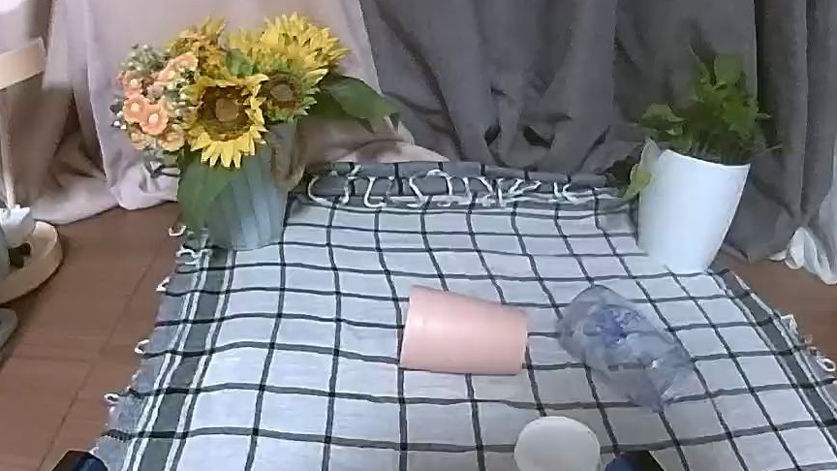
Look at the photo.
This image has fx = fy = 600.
Query: The pink cup wider than 3 cm?
A) No
B) Yes
Result: B
Query: With the pink cup as the reference, is the white plant pot located at (x=689, y=204) down or up on screen?
A) up
B) down
Result: A
Query: Locate the pink cup first; is the white plant pot located at (x=689, y=204) on its left or right side in the image?
A) right
B) left
Result: A
